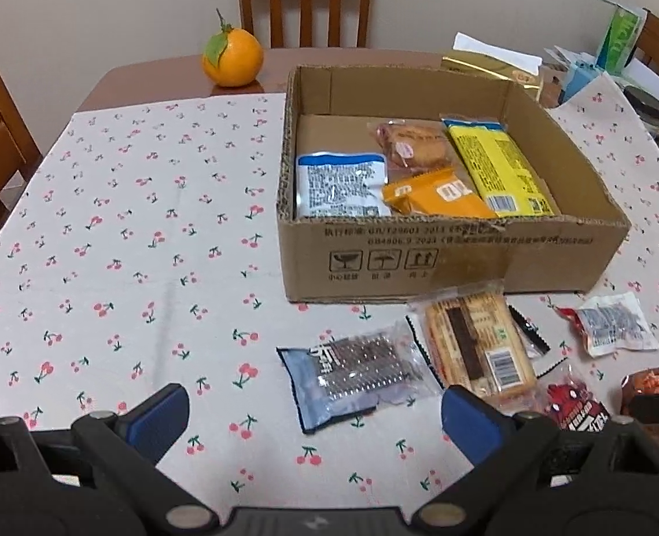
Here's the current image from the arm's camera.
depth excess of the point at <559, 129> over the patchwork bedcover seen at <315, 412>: No patchwork bedcover in this image
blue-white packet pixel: <341, 186>
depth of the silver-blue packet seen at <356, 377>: 0.248 m
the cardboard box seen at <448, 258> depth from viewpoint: 0.270 m
